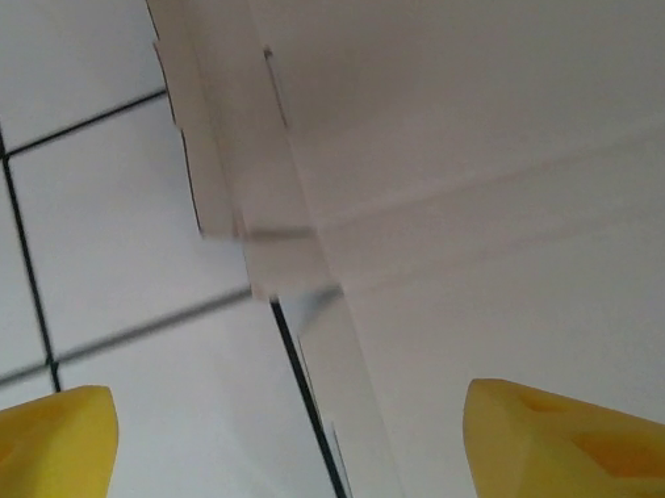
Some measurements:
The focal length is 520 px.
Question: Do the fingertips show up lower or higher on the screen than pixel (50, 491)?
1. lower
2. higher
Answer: 2.

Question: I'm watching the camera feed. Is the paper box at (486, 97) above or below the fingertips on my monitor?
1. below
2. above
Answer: 2.

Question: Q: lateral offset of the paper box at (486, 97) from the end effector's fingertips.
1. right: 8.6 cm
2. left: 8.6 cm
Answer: 1.

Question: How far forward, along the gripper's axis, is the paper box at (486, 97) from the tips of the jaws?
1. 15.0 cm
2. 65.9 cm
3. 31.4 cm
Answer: 1.

